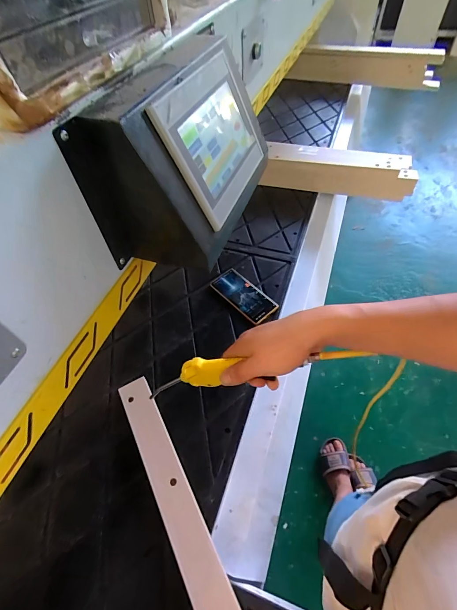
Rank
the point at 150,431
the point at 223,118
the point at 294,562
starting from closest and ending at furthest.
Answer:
1. the point at 223,118
2. the point at 150,431
3. the point at 294,562

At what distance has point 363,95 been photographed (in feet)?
5.064

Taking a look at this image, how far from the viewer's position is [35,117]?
0.239m

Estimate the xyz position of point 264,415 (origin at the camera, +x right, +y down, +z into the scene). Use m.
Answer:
(0.072, 0.218, 0.600)

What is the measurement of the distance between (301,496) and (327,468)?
0.155m

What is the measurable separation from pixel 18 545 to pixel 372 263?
1.954 m

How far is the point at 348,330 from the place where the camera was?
0.318 m

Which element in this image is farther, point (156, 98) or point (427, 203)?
point (427, 203)

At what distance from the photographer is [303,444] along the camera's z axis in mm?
1316

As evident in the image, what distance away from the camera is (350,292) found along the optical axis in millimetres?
1719

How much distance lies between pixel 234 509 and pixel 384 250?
1.892 meters

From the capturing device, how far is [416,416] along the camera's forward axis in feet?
4.531

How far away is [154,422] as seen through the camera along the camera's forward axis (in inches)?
21.55

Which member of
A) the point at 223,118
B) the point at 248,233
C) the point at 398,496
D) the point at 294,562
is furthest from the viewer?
the point at 294,562

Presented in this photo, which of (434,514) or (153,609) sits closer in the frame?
(434,514)

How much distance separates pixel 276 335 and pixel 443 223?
2359 mm

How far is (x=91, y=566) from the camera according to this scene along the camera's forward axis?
44.1 cm

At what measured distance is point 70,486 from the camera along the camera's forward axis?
503 millimetres

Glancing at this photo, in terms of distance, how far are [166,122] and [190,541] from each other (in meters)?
0.552

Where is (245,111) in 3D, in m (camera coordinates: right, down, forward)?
(0.025, -0.282, 0.442)

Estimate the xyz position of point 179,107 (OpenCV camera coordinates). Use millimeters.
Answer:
(-52, -212, 326)

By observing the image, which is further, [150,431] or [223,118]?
[150,431]

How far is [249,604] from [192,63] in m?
0.686
